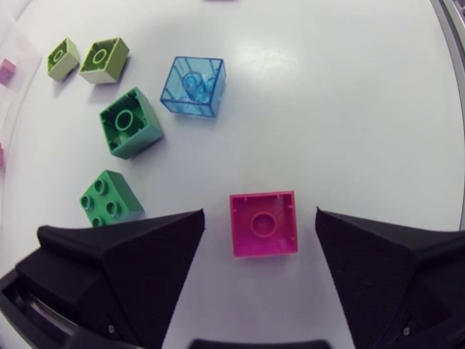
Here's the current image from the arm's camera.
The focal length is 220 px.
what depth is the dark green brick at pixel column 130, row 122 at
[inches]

4 in

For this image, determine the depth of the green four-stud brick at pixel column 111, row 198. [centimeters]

11 cm

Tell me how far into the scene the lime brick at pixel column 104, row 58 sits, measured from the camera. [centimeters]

12 cm

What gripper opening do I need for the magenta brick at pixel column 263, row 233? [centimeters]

3 cm

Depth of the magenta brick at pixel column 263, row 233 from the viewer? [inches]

4 in

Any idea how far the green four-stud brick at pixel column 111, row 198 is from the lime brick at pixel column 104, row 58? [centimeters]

10 cm

